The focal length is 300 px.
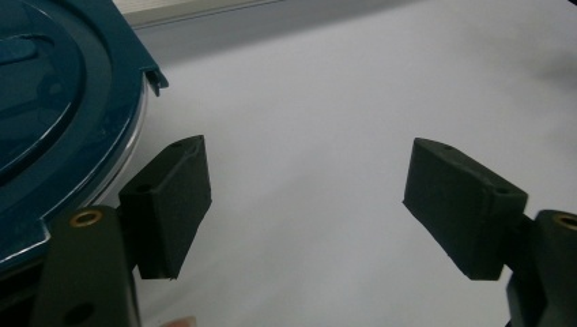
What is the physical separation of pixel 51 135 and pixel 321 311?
0.13m

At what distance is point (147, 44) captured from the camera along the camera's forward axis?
216mm

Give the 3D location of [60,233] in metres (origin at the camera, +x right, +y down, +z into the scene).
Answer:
(-0.050, 0.015, 0.065)

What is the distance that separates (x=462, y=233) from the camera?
0.08 metres

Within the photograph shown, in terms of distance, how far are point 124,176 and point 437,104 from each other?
0.24 m

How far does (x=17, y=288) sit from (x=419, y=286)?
168 mm

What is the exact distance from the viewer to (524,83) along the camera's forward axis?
0.987ft

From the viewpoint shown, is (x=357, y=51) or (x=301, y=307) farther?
(x=357, y=51)

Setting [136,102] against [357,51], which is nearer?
[136,102]

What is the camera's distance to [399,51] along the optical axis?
0.28 meters

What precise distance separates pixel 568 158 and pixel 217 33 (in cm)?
31.5

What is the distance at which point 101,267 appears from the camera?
0.06m

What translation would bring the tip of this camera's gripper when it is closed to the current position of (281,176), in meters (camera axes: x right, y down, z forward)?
(-0.009, 0.012, 0.072)

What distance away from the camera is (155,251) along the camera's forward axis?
0.08 m

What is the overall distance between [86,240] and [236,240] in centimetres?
9.5

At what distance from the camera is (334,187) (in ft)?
0.60

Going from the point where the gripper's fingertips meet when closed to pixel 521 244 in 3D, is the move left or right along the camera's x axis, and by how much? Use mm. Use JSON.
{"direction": "right", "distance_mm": 52}

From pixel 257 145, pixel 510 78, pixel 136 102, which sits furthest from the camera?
pixel 510 78

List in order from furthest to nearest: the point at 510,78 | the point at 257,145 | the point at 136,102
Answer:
the point at 510,78 > the point at 257,145 > the point at 136,102

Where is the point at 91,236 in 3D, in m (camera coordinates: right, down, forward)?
(-0.043, 0.016, 0.064)

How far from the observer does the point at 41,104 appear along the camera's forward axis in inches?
3.88

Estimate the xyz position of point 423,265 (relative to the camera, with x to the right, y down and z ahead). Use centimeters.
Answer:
(7.8, 5.8, 16.9)

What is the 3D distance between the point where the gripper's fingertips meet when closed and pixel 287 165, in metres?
0.08

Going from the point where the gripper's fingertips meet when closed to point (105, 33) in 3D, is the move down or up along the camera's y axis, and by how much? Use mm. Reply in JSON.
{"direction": "up", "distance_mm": 49}

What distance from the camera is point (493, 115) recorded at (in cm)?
26.1

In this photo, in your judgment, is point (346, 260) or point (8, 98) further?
point (346, 260)

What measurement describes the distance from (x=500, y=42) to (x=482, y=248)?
0.36 metres
